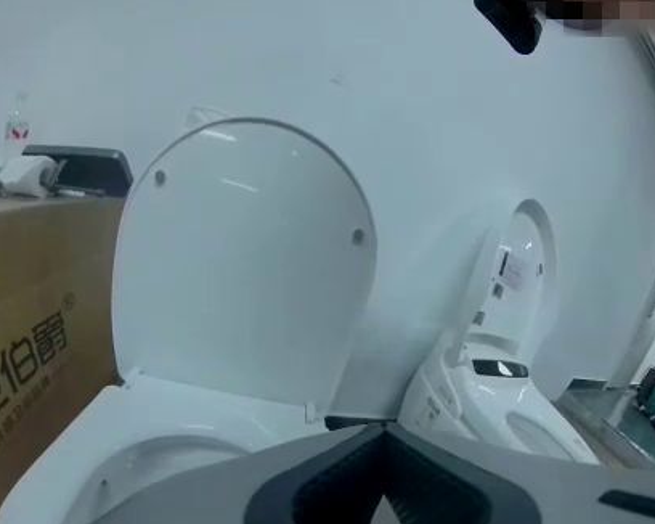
what is distance of the lid located at 246,261 to the camera
No need to be exact. -> Roughly 13 inches.
Which has the larger depth value, the spot at pixel 581,352 or the spot at pixel 496,161? -> That's the spot at pixel 581,352.
For this image, is the spot at pixel 212,409 less than 20 inches away from the camera? -> yes
Length of the straight line joining the lid located at 246,261 and the spot at pixel 190,163? No need to be exact. -> My estimate is 6 inches.
Tell me if the spot at pixel 371,131 is nearer to the camera than 50 inches. -> yes
Roughly how much farther back than the spot at pixel 190,163 is the spot at pixel 471,185? No need to be exact. -> The gap is 13 inches.
How distant is the spot at pixel 471,185 from the spot at pixel 212,409? No need to be exact. -> 32 inches or so.
